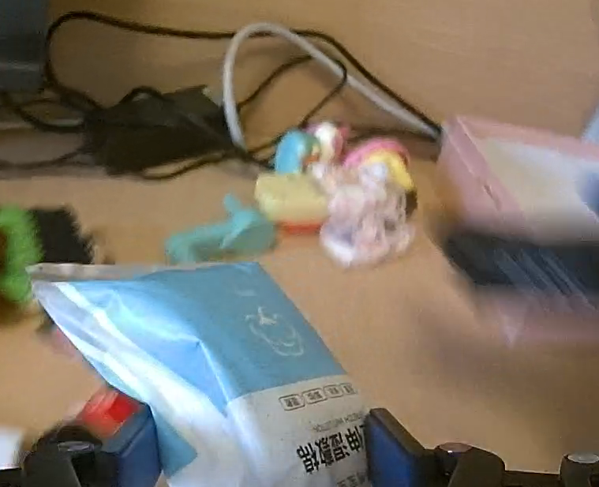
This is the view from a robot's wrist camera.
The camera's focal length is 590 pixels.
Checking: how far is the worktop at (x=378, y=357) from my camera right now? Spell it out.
Thirty-two centimetres
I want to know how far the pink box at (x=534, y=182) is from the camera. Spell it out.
Forty-five centimetres
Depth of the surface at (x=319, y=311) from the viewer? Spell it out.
Thirty-four centimetres
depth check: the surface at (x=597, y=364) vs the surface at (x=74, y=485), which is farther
The surface at (x=597, y=364)
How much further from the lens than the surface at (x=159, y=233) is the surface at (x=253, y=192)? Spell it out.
Six centimetres
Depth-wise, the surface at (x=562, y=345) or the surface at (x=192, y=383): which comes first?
The surface at (x=192, y=383)
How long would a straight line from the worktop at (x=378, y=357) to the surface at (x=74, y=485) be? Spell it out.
Twenty-five centimetres
